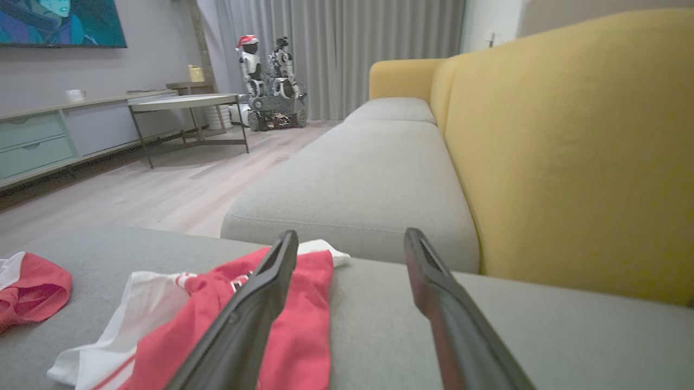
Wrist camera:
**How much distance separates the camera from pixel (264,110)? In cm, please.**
305.7 centimetres, roughly.

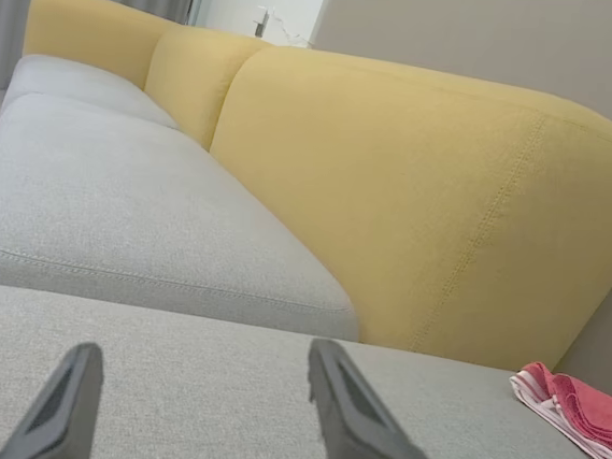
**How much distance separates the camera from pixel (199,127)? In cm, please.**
174.6 centimetres, roughly.

